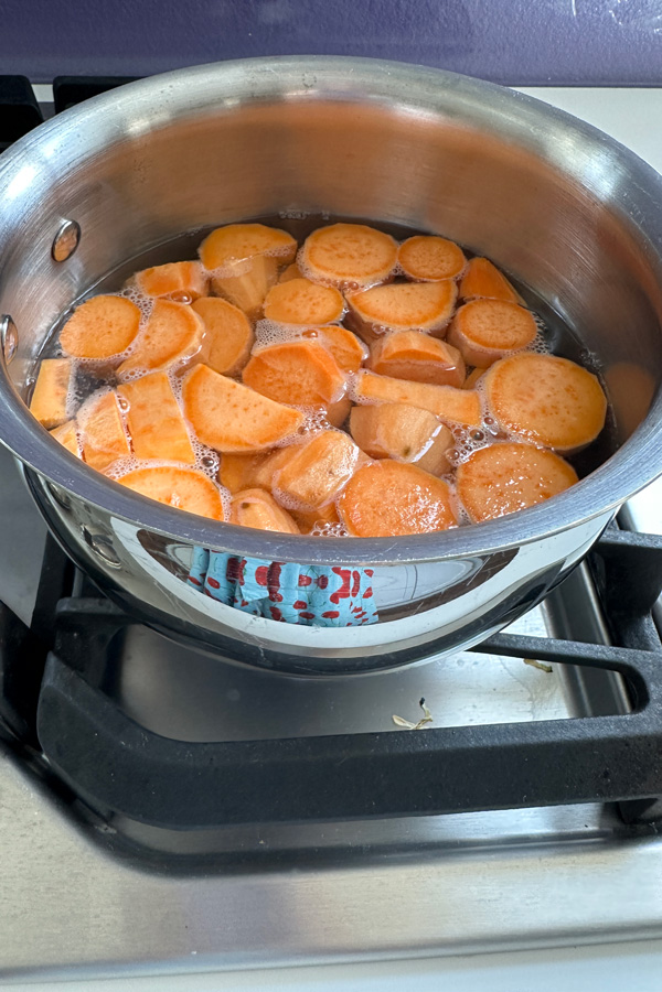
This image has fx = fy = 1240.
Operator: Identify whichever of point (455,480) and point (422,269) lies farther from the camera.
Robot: point (422,269)
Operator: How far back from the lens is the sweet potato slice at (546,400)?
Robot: 43.8 cm
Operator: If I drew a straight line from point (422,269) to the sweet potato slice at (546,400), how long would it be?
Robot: 8.0 cm
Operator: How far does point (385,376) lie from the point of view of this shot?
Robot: 44.8 cm
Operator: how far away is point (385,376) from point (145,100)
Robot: 12.8 cm
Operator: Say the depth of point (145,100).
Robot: 43.5 cm
